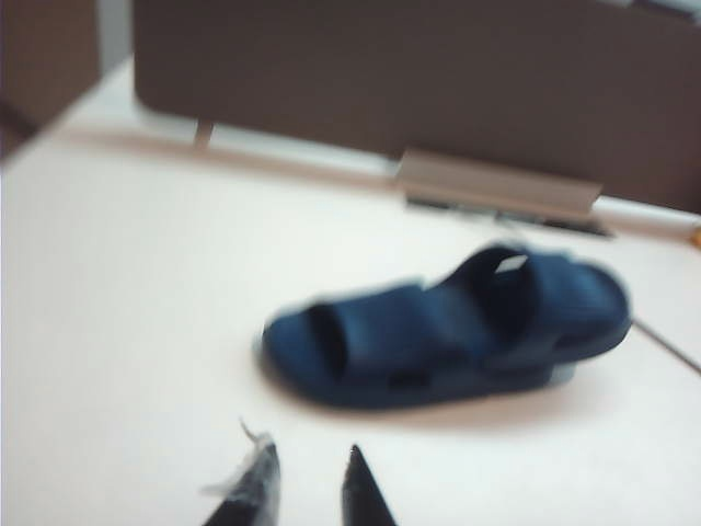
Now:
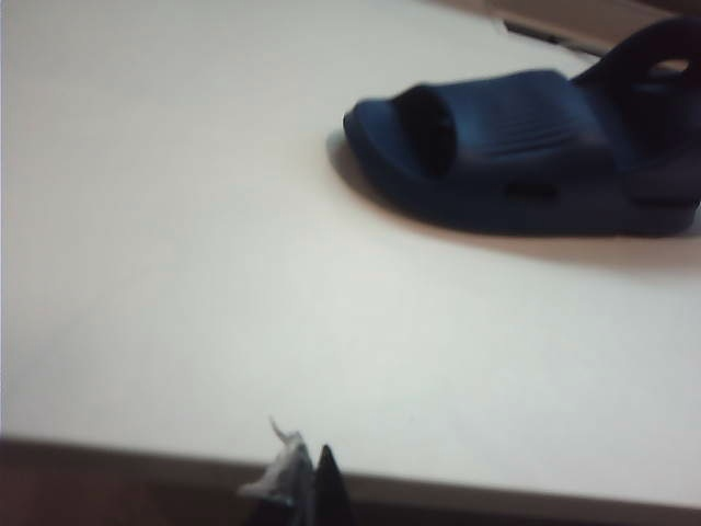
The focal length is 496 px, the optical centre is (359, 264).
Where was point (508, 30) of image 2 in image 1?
[409, 202]
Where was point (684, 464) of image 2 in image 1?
out of view
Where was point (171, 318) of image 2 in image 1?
out of view
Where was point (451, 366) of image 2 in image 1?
out of view
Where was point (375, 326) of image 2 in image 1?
[285, 521]
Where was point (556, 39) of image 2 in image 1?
[449, 205]
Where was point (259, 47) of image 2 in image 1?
[198, 259]
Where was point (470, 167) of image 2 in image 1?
[359, 370]
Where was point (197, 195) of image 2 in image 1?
[145, 419]
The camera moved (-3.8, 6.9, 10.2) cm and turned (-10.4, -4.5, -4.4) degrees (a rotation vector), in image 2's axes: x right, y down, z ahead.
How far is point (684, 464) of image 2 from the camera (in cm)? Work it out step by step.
Match in image 1: out of view, so can't triangulate
Depth by eye ≈ 22.7 cm
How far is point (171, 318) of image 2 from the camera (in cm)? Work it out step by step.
Match in image 1: out of view, so can't triangulate
Depth by eye ≈ 21.6 cm
